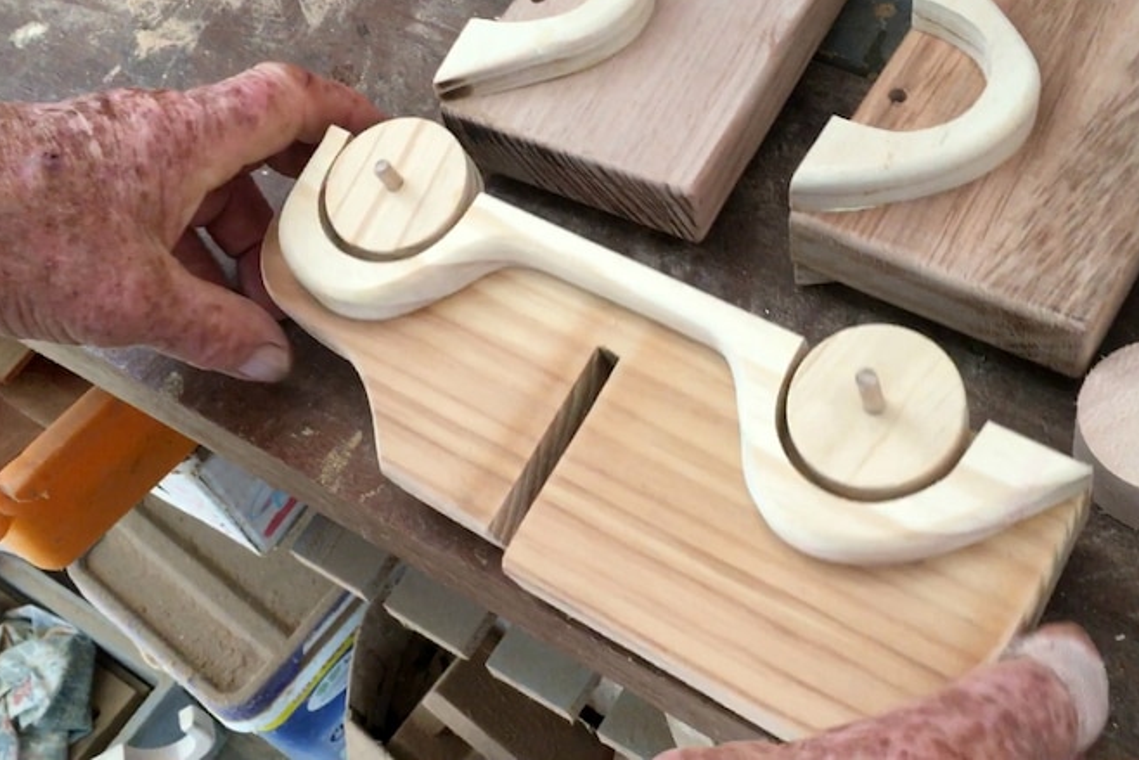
Prompt: Of point (876, 12) and the pine wood piece at pixel (677, 523), which sits deeper in the scene?
Response: point (876, 12)

Prompt: Distance from point (876, 12) to the pine wood piece at pixel (677, 523)?
Response: 9.3 in

Prompt: Point (1110, 122) closer than point (374, 14)? (yes/no)
Response: yes

Prompt: Estimate the camera's range to the wooden cutout shape at pixel (688, 314).
Response: 23.1 in

Prompt: what's the real distance the wooden cutout shape at pixel (688, 314) to point (374, 14)
Response: 9.3 in

Prompt: How far into the scene is point (854, 227), counting from the camera?
Response: 23.8 in

Prompt: Estimate how far point (1110, 122) lies from point (854, 227) in the physical scene.
Response: 3.6 in

